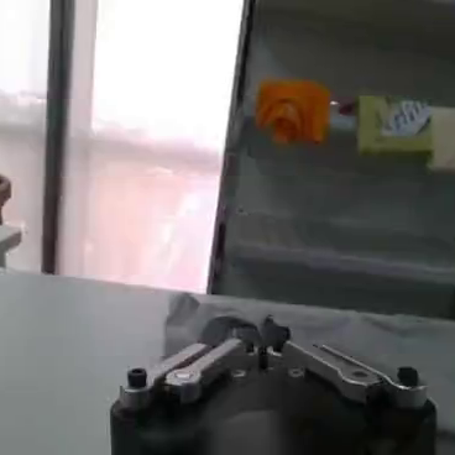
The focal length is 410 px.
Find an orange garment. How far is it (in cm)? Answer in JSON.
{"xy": [292, 109], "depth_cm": 98.0}
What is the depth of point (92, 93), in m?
1.596
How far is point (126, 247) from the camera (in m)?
1.717
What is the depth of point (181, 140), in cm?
161.0
